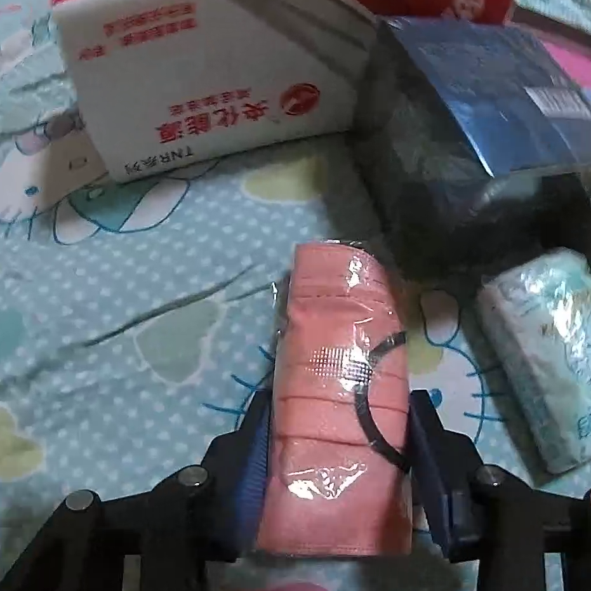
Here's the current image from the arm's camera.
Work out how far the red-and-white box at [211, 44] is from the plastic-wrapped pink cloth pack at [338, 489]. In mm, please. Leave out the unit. 136
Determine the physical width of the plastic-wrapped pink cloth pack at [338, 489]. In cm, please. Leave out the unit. 3.8
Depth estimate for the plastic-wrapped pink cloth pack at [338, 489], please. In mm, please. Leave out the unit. 91
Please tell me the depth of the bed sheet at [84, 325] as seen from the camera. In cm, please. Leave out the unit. 10.9
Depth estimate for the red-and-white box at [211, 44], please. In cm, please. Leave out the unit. 9.9
